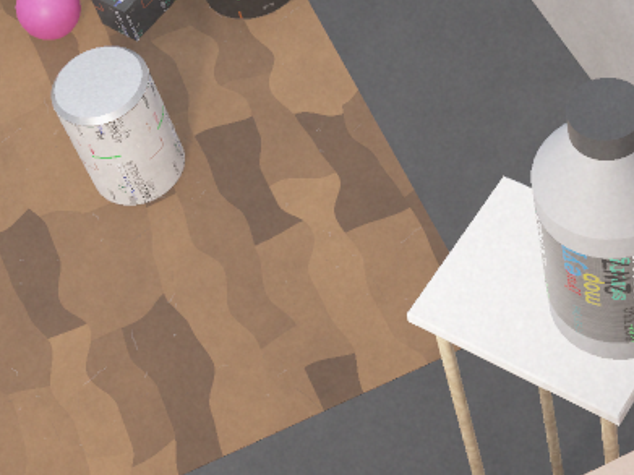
> I need to know which of the bottle located at (615, 224) and the ball located at (47, 7) is farther from the camera. Answer in JSON.
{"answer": "ball"}
> Which is nearest the camera out of pixel (65, 81) and pixel (587, 247)? Answer in JSON.
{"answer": "pixel (587, 247)"}
> What's the distance from my viewpoint to pixel (365, 336) in m? Answer in JSON.
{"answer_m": 1.076}
> How far is pixel (244, 342) from where the picture was taken in m? Answer in JSON.
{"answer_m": 1.092}
> Please give distance of the ball located at (47, 7) from the bottle located at (615, 224). Use m. Answer in JSON.
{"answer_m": 0.759}
